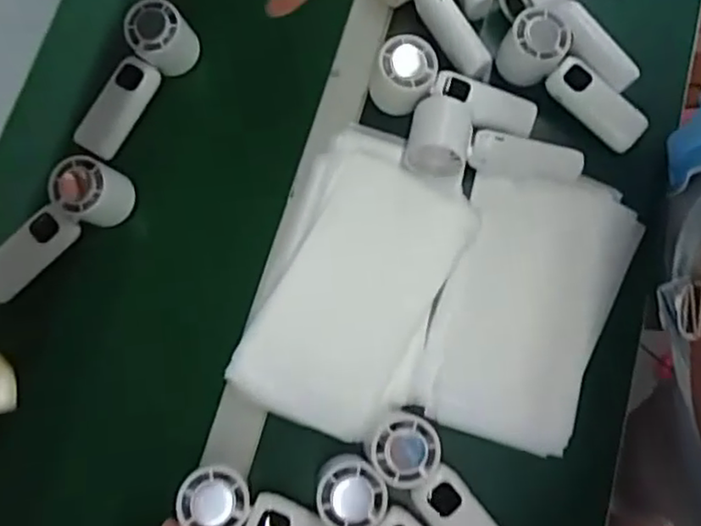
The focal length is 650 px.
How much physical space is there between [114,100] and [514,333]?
1.406ft

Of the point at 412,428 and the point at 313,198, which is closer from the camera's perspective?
the point at 412,428

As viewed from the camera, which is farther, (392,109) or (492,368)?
(392,109)

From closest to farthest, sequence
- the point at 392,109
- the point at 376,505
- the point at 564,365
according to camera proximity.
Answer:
the point at 376,505 < the point at 564,365 < the point at 392,109

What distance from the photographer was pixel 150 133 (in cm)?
62.3

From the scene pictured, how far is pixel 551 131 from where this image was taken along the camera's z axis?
2.008 feet

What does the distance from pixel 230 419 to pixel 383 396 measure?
0.132 m

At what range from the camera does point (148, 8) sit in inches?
23.53

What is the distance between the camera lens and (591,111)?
605 millimetres

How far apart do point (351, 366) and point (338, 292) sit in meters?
0.067

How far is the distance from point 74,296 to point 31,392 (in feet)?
0.292

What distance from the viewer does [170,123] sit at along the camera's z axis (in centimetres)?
62.8

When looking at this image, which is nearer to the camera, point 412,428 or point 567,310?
point 412,428

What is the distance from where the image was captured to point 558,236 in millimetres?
586

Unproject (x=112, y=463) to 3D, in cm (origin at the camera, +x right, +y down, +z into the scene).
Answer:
(-20.1, 16.9, 54.7)

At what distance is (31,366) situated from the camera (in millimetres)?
554

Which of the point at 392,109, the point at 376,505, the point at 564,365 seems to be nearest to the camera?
the point at 376,505

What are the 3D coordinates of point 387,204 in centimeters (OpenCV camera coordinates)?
(3.4, -5.3, 58.7)

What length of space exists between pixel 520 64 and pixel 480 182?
0.127 m

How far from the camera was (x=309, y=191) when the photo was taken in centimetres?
60.4

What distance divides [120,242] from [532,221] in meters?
0.380

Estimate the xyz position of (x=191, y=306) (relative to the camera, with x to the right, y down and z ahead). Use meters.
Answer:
(-0.148, 0.041, 0.604)

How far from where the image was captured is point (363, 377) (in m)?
0.563
